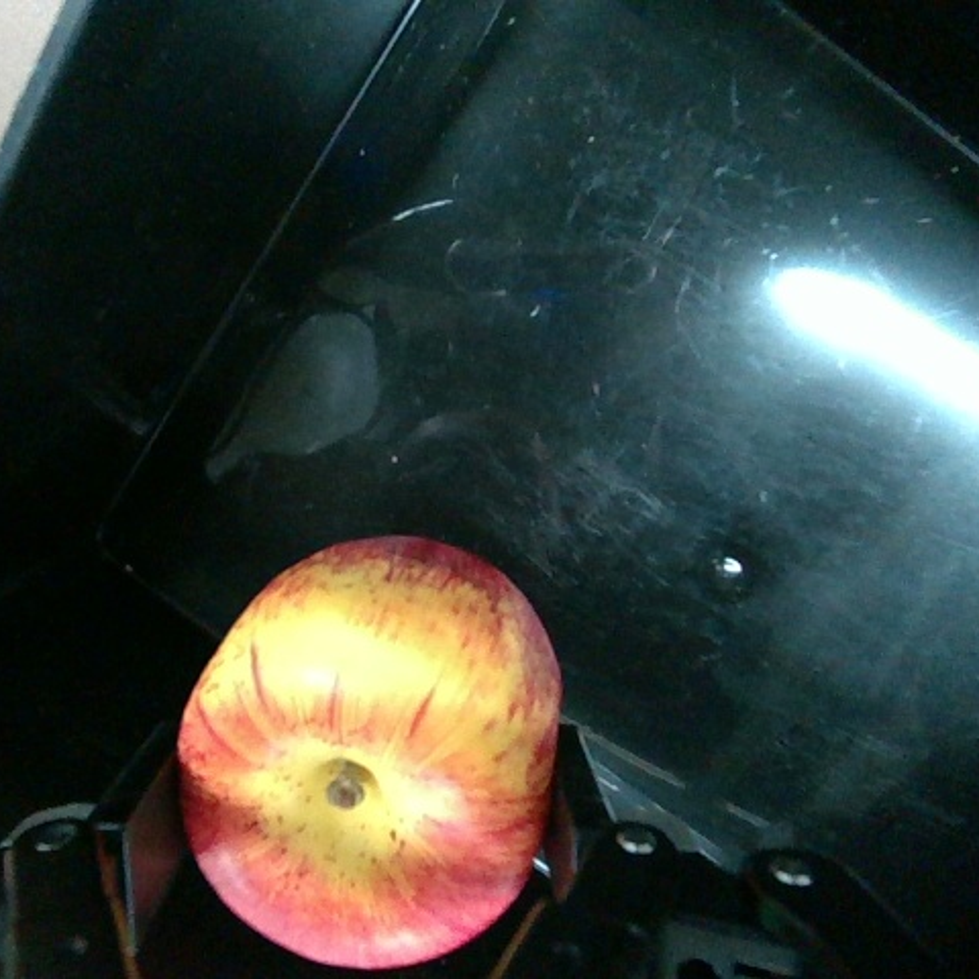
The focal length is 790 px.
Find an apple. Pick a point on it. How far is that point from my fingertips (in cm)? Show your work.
Where the fingertips would meet: pixel (369, 797), depth ≈ 16.4 cm
Apple: pixel (368, 735), depth ≈ 12.3 cm
Forward = object depth − fingertip depth = 12.3 − 16.4 = -4.1 cm
Right of the fingertips ≈ 0.2 cm
Down from the fingertips ≈ -2.5 cm
Total distance = √(forward² + right² + down²) = √((-4.1)² + 0.2² + (-2.5)²) = 4.8 cm
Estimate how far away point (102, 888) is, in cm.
11.1
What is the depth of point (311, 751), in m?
0.127
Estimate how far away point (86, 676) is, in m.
0.203
